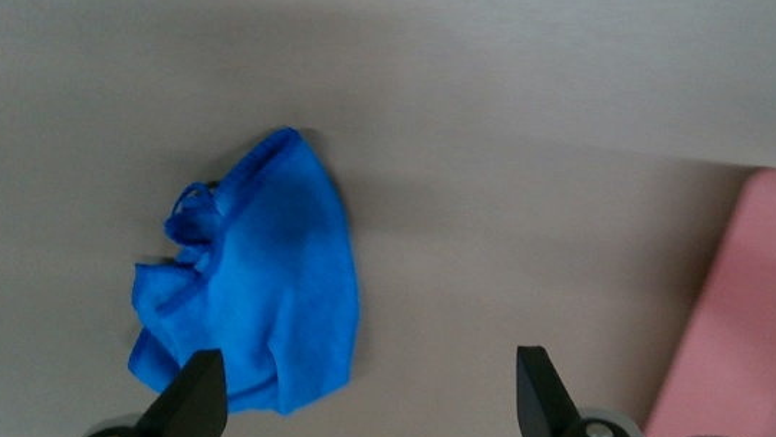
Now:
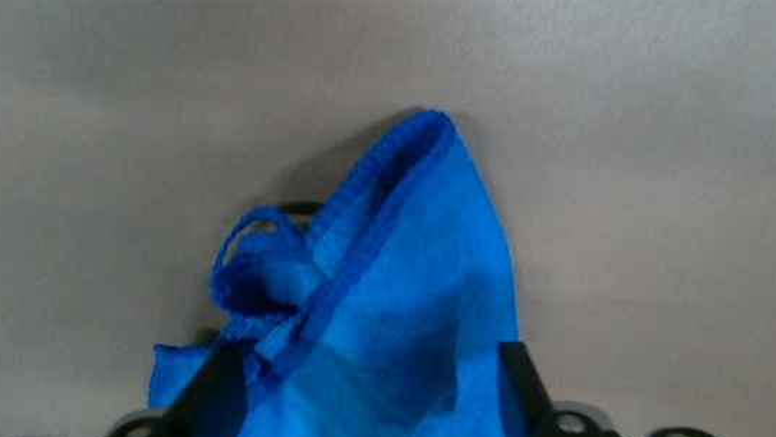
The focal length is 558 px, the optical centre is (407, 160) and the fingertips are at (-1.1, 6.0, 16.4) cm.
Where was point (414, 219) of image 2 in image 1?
[274, 187]
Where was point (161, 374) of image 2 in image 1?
[139, 282]
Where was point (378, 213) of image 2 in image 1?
[250, 184]
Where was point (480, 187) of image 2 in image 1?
[321, 171]
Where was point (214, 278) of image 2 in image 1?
[165, 219]
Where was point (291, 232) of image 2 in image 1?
[208, 196]
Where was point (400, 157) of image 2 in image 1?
[270, 153]
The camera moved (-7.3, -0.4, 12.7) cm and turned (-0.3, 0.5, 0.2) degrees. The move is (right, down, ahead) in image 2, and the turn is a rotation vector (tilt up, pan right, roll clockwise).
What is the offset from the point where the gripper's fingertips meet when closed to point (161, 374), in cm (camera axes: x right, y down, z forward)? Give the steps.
Same point in image 1: (139, 282)
Lens distortion: small
Without the rotation = (139, 282) rotated by (0.3, -0.5, -0.2) degrees = (134, 280)
Parallax in y = 280 - 374 = -94 px
Pixels from centre = 280 - 160 = 120 px
Depth = (focal length * move down - pixels from centre * move ahead) / parallax = (558 * (-0.4) - 120 * 12.7) / (-94) = (-223.2 - 1524) / (-94) = -1747.2 / (-94) = 18.6 cm
Right of the camera = (x - centre x) * depth / focal length = (161 - 407) * 18.6 / 558 = -8.2 cm
Down from the camera = (y - centre y) * depth / focal length = (374 - 160) * 18.6 / 558 = 7.1 cm
Offset = (right, down, depth) - fingertips = (-8.2, 7.1, 18.6) - (-1.1, 6.0, 16.4) = (-7.1, 1.1, 2.2) cm
Between the fingers? no
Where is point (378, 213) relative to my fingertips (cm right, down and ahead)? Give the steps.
Same point in image 1: (250, 184)
Lens distortion: small
Without the rotation = (250, 184) rotated by (0.3, -0.5, -0.2) degrees = (245, 182)
Parallax in x = 245 - 378 = -133 px
Pixels from centre = 245 - 407 = -162 px
Depth = (focal length * move right - pixels from centre * move ahead) / parallax = (558 * (-7.3) - (-162) * 12.7) / (-133) = (-4073.4 - (-2057.4)) / (-133) = -2016 / (-133) = 15.2 cm
Right of the camera = (x - centre x) * depth / focal length = (378 - 407) * 15.2 / 558 = -0.8 cm
Down from the camera = (y - centre y) * depth / focal length = (213 - 160) * 15.2 / 558 = 1.4 cm
Offset = (right, down, depth) - fingertips = (-0.8, 1.4, 15.2) - (-1.1, 6.0, 16.4) = (0.3, -4.6, -1.2) cm
Between the fingers? no
